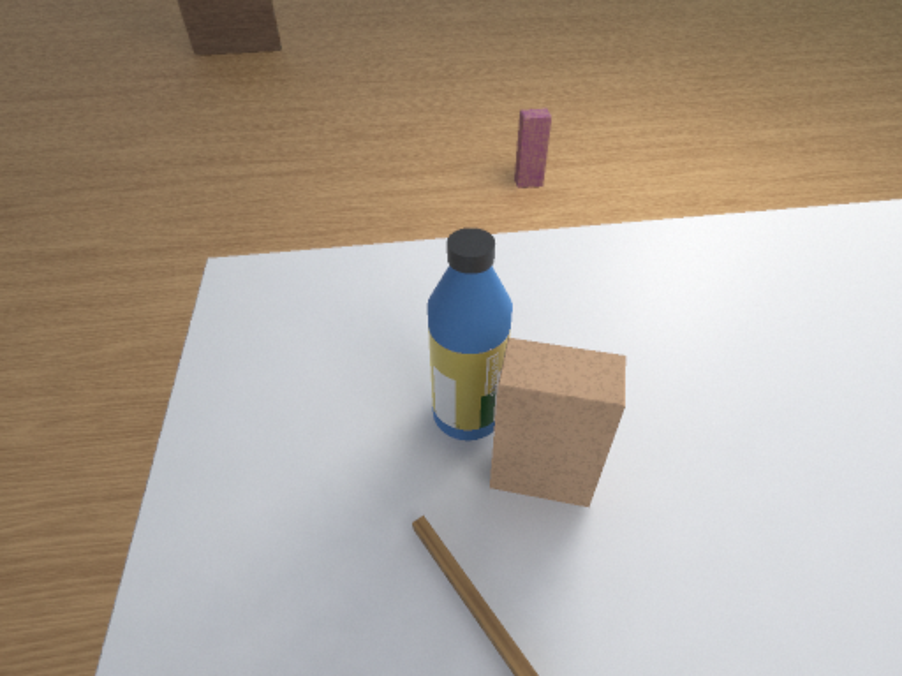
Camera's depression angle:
46°
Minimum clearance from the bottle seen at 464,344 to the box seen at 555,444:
11 millimeters
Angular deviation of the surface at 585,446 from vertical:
0°
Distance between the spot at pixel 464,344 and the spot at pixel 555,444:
88 millimeters
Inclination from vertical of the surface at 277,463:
90°
